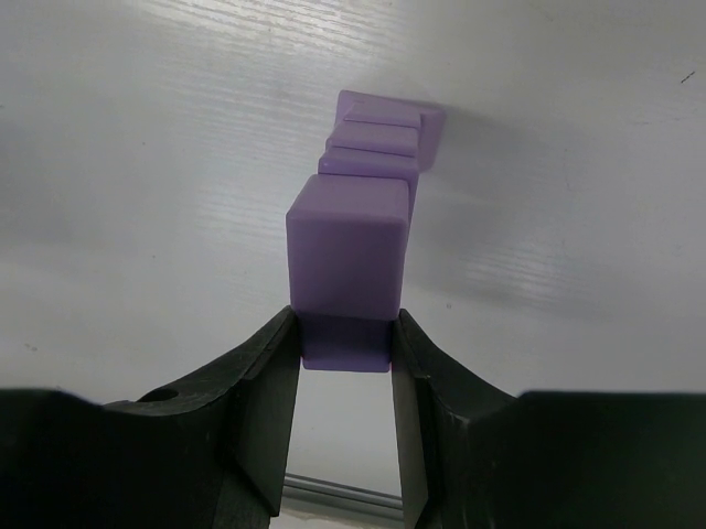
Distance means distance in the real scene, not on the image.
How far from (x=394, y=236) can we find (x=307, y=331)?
43mm

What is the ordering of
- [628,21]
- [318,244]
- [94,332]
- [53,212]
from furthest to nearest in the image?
[94,332], [53,212], [628,21], [318,244]

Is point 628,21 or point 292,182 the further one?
point 292,182

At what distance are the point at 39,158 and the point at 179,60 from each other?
0.353 ft

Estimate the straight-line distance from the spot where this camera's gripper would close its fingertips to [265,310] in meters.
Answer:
0.143

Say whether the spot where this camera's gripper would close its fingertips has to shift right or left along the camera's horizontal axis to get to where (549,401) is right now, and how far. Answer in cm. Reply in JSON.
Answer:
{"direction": "right", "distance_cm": 2.0}

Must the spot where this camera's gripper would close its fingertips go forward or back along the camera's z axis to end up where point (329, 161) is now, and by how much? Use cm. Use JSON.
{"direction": "back", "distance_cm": 1.9}

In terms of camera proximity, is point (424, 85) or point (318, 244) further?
point (424, 85)

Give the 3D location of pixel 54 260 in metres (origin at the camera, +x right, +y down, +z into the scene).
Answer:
(-0.200, 0.000, 0.277)

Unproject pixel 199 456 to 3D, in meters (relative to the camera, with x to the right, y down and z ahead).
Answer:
(-0.021, 0.025, 0.056)

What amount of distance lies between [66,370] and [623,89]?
0.404 metres

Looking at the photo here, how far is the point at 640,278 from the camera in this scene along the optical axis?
243mm

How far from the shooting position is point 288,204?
0.796 ft

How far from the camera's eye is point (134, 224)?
258 millimetres

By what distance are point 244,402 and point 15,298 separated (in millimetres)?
312

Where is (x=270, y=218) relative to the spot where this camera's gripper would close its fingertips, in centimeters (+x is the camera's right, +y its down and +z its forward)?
(-4.7, -4.3, 9.9)

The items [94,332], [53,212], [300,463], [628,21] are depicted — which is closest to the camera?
[628,21]

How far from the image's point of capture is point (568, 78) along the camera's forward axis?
19.8 centimetres

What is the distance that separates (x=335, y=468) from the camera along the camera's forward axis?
1.148 feet

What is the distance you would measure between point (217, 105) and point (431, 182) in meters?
0.117

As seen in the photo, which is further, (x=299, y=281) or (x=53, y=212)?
(x=53, y=212)

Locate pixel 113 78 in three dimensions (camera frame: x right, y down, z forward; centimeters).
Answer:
(-12.7, -9.3, 21.9)

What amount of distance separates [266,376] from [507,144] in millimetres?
175

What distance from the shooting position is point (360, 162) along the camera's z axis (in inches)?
5.13

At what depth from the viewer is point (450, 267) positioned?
0.251m

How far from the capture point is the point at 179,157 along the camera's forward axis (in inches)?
9.26

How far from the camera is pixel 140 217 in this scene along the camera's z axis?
0.839ft
